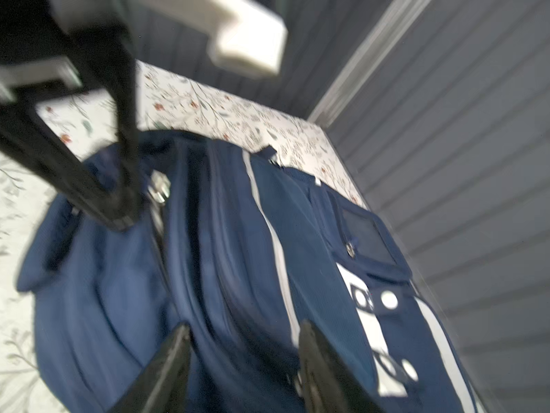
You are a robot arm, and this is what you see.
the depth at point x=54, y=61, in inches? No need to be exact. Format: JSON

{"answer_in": 3}

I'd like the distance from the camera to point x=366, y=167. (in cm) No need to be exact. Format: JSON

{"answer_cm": 63}

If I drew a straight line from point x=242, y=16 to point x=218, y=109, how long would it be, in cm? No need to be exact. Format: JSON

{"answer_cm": 40}

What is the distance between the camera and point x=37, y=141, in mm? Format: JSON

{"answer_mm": 81}

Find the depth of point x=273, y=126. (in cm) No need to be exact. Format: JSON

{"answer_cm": 56}

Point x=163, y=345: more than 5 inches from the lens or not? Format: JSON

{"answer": false}

